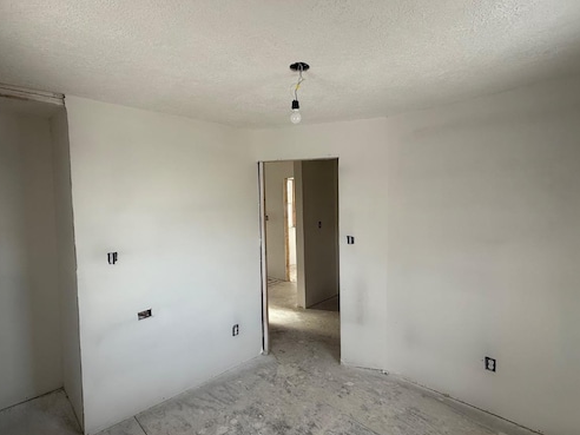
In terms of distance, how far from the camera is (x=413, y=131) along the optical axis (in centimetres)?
279

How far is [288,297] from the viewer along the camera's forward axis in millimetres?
5335

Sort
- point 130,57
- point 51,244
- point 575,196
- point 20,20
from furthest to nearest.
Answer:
point 51,244 → point 575,196 → point 130,57 → point 20,20

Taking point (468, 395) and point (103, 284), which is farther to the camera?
point (468, 395)

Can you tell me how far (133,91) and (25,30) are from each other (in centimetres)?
80

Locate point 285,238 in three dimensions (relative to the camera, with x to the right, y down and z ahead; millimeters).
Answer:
(-108, 398, 6254)

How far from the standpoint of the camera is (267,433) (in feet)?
7.59

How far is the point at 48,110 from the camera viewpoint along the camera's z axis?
2.24m

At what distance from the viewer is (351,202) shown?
10.2 feet

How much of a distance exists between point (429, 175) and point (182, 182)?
2.06 metres

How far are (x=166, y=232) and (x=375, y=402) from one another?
7.08ft

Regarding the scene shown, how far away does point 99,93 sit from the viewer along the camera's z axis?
202cm

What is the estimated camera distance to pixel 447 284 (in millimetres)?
2726

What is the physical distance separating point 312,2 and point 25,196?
8.84 ft

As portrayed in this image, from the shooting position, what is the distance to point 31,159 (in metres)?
2.49

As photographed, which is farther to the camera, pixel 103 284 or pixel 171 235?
pixel 171 235

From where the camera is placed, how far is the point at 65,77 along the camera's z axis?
172cm

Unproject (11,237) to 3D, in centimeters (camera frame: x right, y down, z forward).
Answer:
(-224, 16, 243)

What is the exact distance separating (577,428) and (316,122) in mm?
2837

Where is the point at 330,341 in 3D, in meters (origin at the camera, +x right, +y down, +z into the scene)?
(0.44, 1.40, 3.77)

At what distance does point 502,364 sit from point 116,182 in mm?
3101

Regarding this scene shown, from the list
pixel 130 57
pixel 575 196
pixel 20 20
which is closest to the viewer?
pixel 20 20
